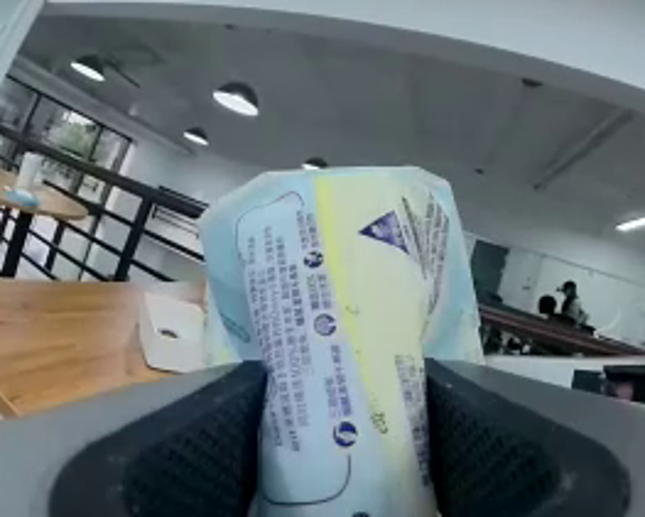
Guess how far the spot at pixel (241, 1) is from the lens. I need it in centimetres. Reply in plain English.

Measured from the camera, the spot at pixel (241, 1) is 179cm away.

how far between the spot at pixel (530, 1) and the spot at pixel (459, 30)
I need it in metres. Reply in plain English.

As the crow flies, the spot at pixel (530, 1) to the spot at pixel (459, 30) is 0.43m.

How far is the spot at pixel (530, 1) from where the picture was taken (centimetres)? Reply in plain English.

The spot at pixel (530, 1) sits 139cm from the camera.

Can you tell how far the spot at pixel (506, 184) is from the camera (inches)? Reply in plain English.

In camera coordinates, the spot at pixel (506, 184) has a depth of 231in.

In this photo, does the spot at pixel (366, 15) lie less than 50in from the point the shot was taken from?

No.

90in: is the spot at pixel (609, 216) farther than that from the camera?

Yes.

